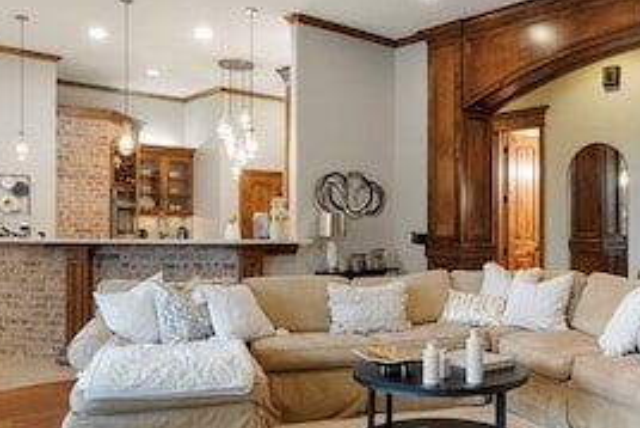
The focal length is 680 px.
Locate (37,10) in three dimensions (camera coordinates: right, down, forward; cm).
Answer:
(-268, -197, 713)

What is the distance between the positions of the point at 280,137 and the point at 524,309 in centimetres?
688

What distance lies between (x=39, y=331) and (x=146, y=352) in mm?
3555

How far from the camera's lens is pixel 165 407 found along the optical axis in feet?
10.7

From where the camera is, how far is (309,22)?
22.4 ft

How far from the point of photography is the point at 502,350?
4.21 meters

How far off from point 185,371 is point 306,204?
11.7 ft

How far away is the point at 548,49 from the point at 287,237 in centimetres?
307

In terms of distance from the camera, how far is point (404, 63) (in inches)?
290

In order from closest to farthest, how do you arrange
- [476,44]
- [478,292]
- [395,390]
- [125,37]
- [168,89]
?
[395,390] → [478,292] → [476,44] → [125,37] → [168,89]

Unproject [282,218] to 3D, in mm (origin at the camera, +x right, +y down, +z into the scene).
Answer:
(-323, 56, 6977)

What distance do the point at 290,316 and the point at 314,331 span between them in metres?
0.19

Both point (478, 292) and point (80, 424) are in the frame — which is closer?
point (80, 424)

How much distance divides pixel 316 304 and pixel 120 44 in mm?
4799

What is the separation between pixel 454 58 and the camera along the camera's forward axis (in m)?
6.77

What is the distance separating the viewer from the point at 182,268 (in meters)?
6.55

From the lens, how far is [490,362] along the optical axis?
3361 millimetres

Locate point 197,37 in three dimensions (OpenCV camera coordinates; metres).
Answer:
(-1.29, -1.94, 7.80)

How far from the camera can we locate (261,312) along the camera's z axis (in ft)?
15.0

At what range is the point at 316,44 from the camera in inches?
272

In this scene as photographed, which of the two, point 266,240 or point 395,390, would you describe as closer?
point 395,390

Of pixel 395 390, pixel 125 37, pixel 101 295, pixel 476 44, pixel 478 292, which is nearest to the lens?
pixel 395 390

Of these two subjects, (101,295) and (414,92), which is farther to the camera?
(414,92)
